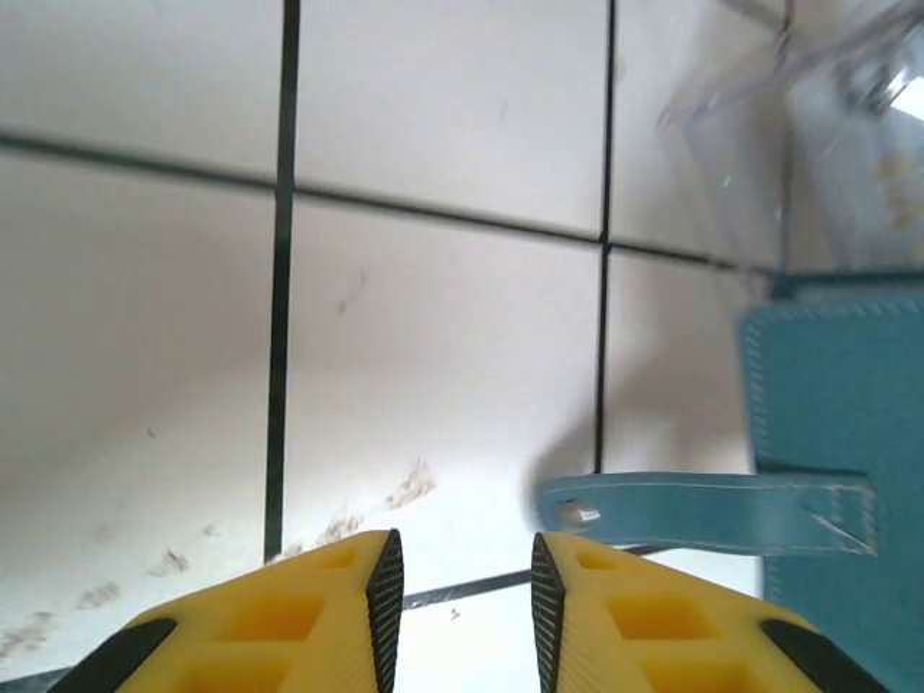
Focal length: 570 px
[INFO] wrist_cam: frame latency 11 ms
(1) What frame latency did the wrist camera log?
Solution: 11 ms
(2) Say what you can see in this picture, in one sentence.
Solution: My yellow gripper fingers are over a white tiled surface, with a teal stitched item with a strap on the right and something clear and shiny behind it.
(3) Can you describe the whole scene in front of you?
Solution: I'm looking at pale tiles with dark grout lines and some brownish smudges on them. A teal item with stitched edges and a strap with a round fastener is on the right, and a blurry transparent object is in the upper right corner. My two yellow fingers, with dark ridged inner faces, reach in from the bottom.
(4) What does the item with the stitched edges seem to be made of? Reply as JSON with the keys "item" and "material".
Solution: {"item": "teal stitched item with a strap", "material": "leather or imitation leather"}
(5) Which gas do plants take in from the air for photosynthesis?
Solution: Carbon dioxide
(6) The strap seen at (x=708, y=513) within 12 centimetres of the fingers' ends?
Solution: yes
